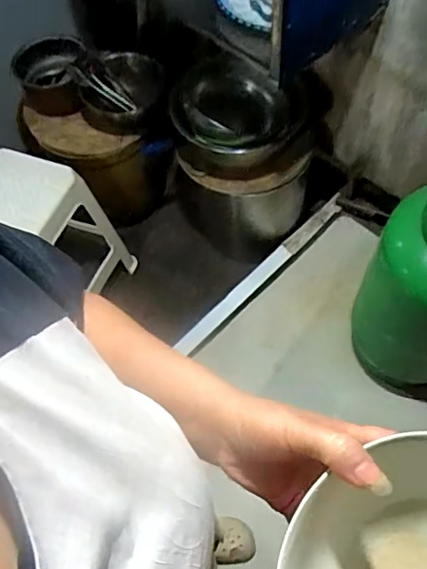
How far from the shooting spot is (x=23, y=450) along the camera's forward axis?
20.7cm

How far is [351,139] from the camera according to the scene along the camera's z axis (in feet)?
5.142

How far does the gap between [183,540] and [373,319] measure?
1116 millimetres

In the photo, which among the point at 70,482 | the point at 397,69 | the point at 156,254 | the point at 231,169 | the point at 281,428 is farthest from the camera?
the point at 156,254

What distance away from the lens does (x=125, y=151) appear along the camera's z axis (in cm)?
150.3

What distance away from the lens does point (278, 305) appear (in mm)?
1683

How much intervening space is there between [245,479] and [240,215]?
139.0 centimetres

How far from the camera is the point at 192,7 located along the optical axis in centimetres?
124.2

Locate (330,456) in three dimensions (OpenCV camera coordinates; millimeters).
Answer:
(63, 93, 264)

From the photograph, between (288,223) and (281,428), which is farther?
(288,223)

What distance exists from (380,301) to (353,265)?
0.400 m

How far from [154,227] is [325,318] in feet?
2.192

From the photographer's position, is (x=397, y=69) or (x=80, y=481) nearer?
(x=80, y=481)

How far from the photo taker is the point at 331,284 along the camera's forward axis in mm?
1649

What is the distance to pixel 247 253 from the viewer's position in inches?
69.46

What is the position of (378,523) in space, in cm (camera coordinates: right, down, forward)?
(10.4, 14.9, 30.1)

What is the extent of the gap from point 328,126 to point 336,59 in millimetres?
244

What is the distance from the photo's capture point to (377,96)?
1405mm

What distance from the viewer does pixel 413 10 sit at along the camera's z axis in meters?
1.201

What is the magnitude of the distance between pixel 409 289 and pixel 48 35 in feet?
3.820

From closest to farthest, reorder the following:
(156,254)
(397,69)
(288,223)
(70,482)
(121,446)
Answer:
(70,482), (121,446), (397,69), (288,223), (156,254)

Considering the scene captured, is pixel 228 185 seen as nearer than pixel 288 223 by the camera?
Yes

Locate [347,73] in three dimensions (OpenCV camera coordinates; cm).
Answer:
(34.5, -53.0, 139.3)
